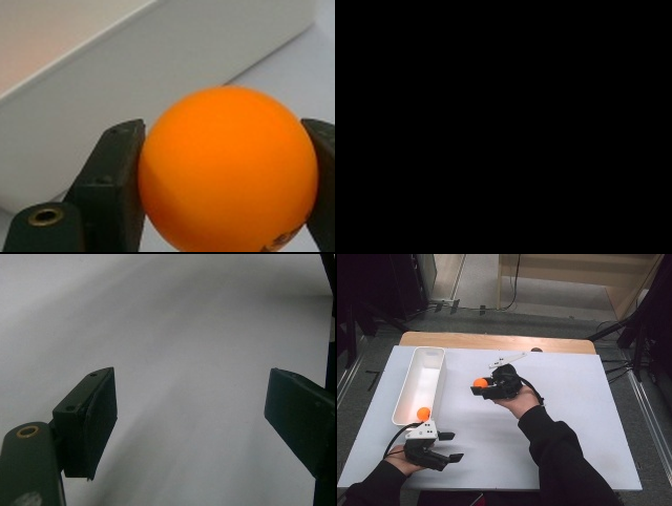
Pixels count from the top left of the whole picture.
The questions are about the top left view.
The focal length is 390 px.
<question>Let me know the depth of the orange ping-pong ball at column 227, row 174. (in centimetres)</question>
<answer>The orange ping-pong ball at column 227, row 174 sits about 7.9 cm away.</answer>
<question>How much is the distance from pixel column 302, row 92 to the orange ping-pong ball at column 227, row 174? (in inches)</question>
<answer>8.1 in</answer>
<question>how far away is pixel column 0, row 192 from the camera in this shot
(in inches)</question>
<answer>Looks like 9.2 in.</answer>
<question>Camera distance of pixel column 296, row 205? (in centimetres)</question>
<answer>8.2 cm, roughly.</answer>
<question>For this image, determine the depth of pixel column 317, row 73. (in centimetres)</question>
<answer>About 27.3 cm from the camera.</answer>
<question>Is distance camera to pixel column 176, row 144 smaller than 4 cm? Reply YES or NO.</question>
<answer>NO</answer>
